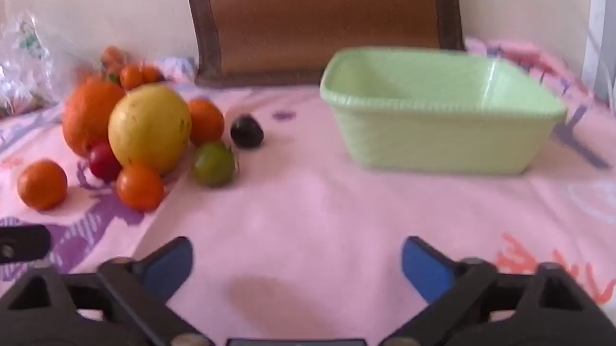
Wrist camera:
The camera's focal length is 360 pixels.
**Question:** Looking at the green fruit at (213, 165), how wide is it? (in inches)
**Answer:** Roughly 1.1 inches.

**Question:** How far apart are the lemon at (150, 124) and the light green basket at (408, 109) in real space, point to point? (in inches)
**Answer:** Approximately 6.2 inches.

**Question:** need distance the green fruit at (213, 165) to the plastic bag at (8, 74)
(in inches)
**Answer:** My estimate is 19.3 inches.

